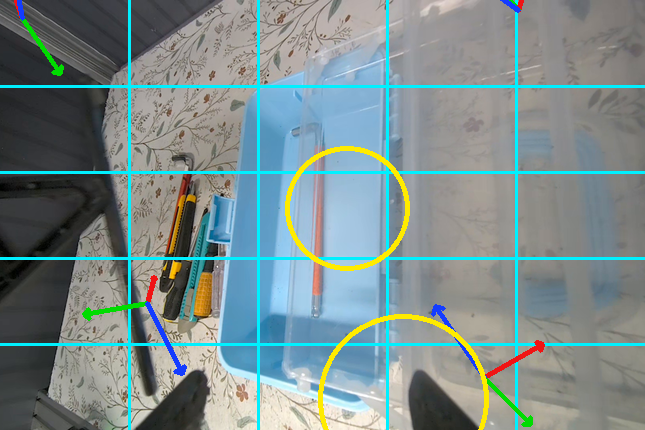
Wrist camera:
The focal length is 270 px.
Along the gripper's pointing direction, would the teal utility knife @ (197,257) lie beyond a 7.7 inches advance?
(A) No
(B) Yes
(B) Yes
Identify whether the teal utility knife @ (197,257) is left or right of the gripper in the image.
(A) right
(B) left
(B) left
